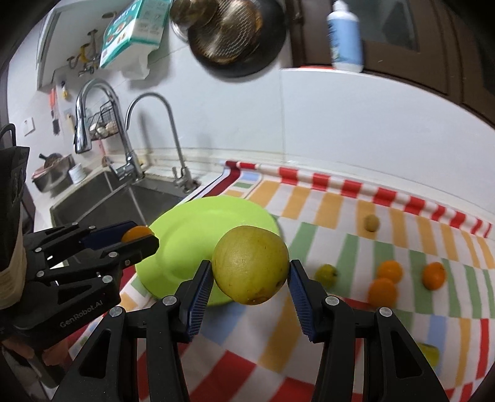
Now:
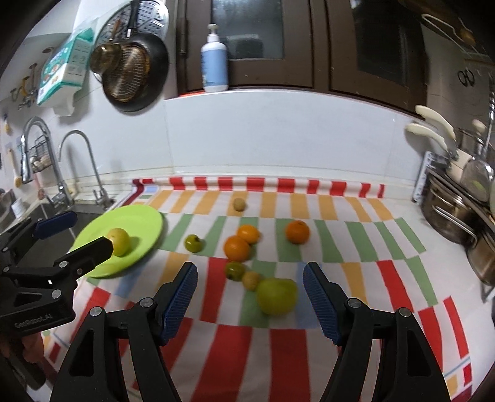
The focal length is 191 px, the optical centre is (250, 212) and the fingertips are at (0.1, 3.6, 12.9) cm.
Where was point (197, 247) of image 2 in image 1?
[333, 282]
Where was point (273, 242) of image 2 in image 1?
[410, 283]
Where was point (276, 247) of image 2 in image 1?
[413, 291]
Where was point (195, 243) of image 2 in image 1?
[332, 278]
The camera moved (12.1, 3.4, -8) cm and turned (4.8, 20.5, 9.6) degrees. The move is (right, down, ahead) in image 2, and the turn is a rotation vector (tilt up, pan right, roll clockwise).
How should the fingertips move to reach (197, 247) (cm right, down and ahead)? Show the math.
Match in image 1: (333, 282)
Lens distortion: too large to triangulate
Estimated depth ≈ 29.7 cm
Right of the camera ≈ -8.6 cm
Down from the camera ≈ 5.6 cm
Offset = (right, down, depth) − fingertips = (-8.6, 5.6, 29.7) − (0.1, 3.6, 12.9) = (-8.7, 2.0, 16.8) cm
Between the fingers? no
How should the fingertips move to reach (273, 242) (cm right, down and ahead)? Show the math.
Match in image 1: (410, 283)
Lens distortion: too large to triangulate
Estimated depth ≈ 32.2 cm
Right of the camera = (x − centre x) × depth / focal length = (273 − 250) × 32.2 / 191 = 3.9 cm
Down from the camera = (y − centre y) × depth / focal length = (242 − 212) × 32.2 / 191 = 5.1 cm
Offset = (right, down, depth) − fingertips = (3.9, 5.1, 32.2) − (0.1, 3.6, 12.9) = (3.8, 1.5, 19.3) cm
Between the fingers? no
